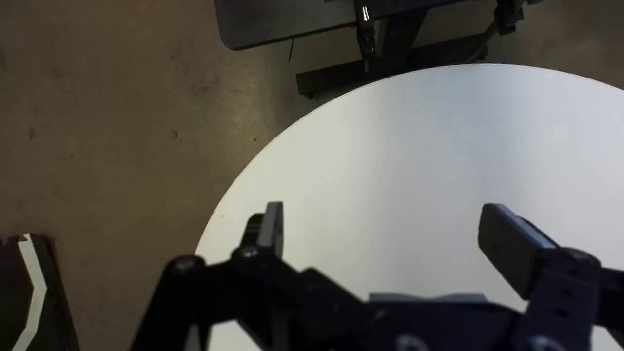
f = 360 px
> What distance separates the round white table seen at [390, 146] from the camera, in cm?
Estimated at 55.0 cm.
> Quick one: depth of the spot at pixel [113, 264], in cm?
It's 159.8 cm away.
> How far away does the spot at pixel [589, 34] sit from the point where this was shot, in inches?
About 55.3 in from the camera.
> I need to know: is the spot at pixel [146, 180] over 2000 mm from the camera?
No
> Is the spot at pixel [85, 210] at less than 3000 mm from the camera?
Yes
